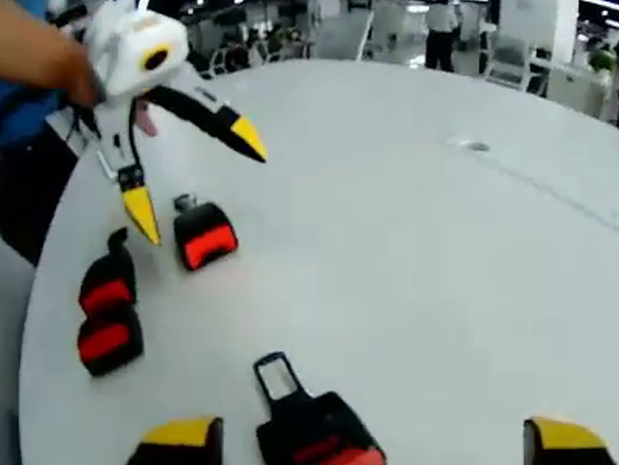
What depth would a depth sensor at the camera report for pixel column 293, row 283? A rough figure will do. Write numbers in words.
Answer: twenty-four centimetres
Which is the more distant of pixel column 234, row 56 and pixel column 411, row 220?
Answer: pixel column 234, row 56
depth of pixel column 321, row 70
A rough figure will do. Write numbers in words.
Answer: one hundred eighteen centimetres
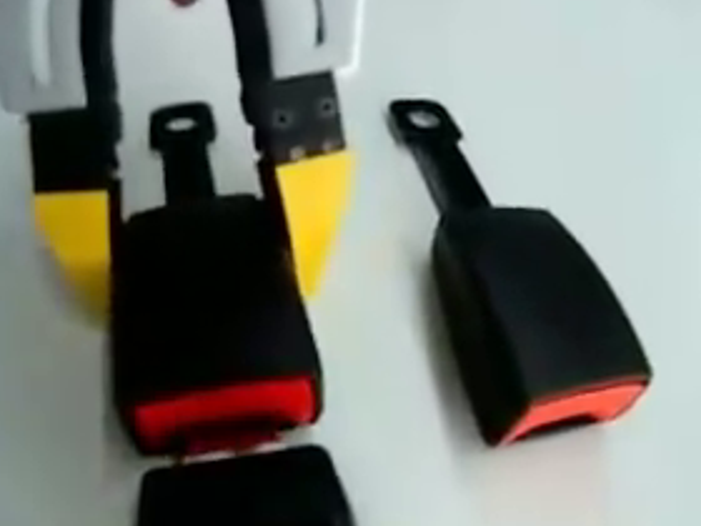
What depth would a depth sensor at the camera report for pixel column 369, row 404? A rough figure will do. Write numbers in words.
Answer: fifteen centimetres
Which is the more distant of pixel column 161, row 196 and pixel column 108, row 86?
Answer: pixel column 161, row 196
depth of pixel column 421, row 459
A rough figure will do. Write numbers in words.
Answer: fourteen centimetres
